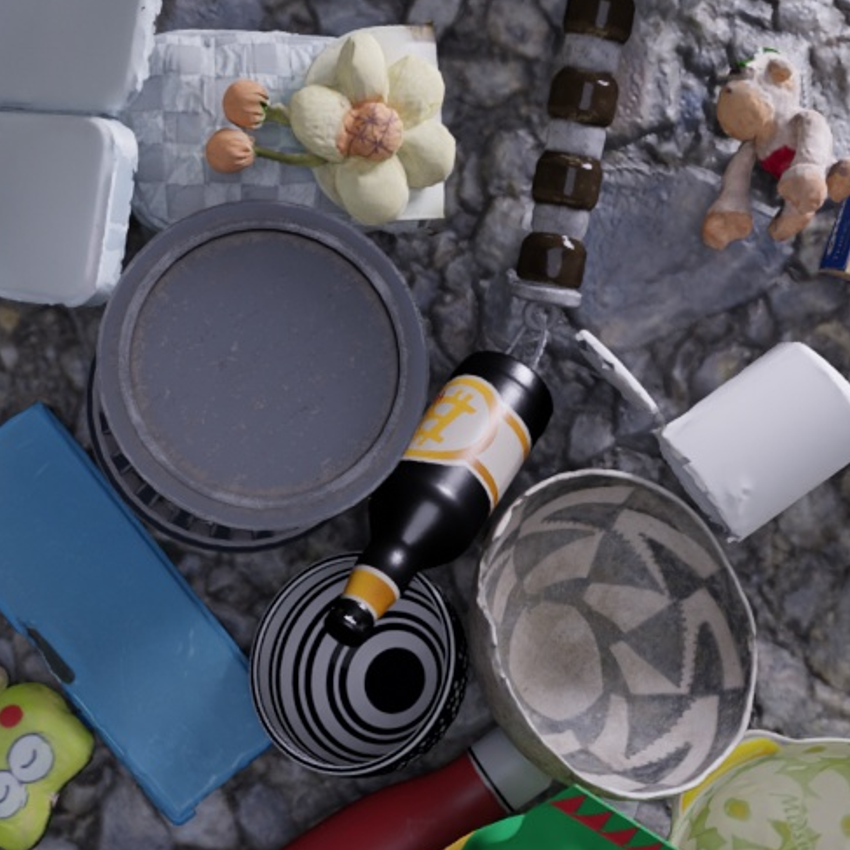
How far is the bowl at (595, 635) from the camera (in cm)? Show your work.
Endpoints: (612, 469), (612, 798)
True size ≈ 17.8 cm
Apparent size = 798 − 469 = 329 px
Focal length ≈ 1600 px
Distance from the camera = focal length × true size ÷ apparent size = 1600 × 17.8 ÷ 329 = 86.6 cm
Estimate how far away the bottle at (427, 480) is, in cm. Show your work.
Endpoints: (523, 363), (341, 643)
True size ≈ 17.4 cm
Apparent size = √((523 − 341)² + (643 − 363)²) = 334 px
Distance from the camera = focal length × true size ÷ apparent size = 1600 × 17.4 ÷ 334 = 83.4 cm
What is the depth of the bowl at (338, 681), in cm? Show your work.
Endpoints: (352, 556), (352, 778)
True size ≈ 12.1 cm
Apparent size = 778 − 556 = 222 px
Distance from the camera = focal length × true size ÷ apparent size = 1600 × 12.1 ÷ 222 = 87.2 cm
